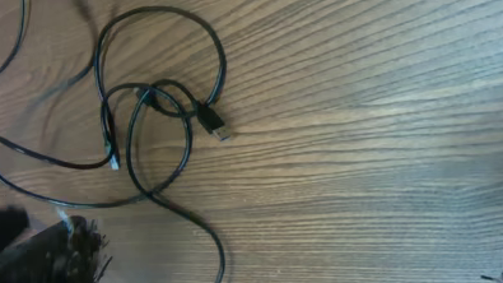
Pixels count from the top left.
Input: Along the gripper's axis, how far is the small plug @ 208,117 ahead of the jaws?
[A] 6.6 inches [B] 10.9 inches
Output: [B]
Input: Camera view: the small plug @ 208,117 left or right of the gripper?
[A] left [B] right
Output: [A]
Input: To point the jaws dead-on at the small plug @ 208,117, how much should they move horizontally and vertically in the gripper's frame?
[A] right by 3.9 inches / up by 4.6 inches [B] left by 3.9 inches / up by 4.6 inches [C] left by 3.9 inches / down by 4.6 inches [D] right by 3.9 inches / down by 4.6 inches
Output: [C]
